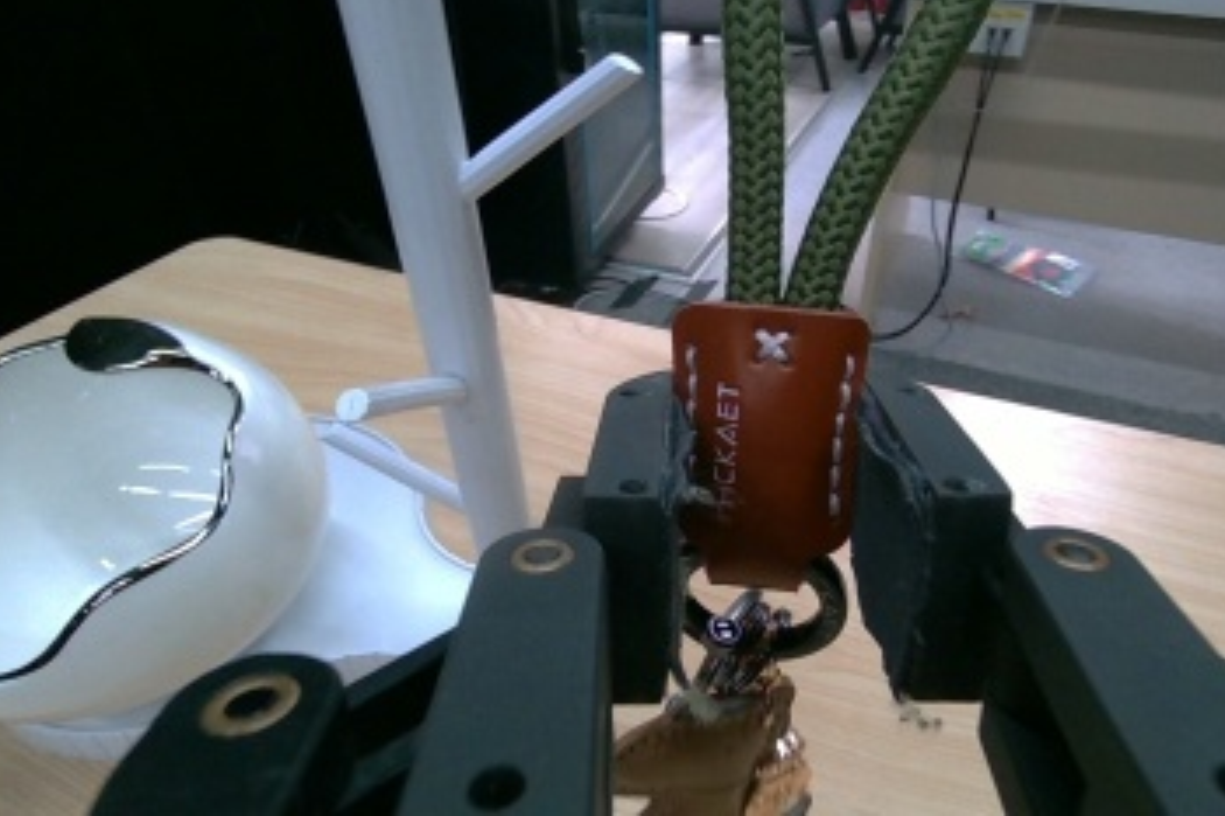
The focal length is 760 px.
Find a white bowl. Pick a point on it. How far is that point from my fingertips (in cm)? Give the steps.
Where the fingertips would meet: pixel (762, 439), depth ≈ 11.2 cm
White bowl: pixel (145, 471), depth ≈ 29.0 cm
Ahead = object depth - fingertip depth = 29.0 - 11.2 = 17.8 cm
Right of the fingertips ≈ -22.3 cm
Down from the fingertips ≈ 2.3 cm
Distance = sqrt(ahead^2 + right^2 + down^2) = sqrt(17.8^2 + (-22.3)^2 + 2.3^2) = 28.6 cm
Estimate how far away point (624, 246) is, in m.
1.860
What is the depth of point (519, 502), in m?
0.238
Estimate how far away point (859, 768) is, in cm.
25.9
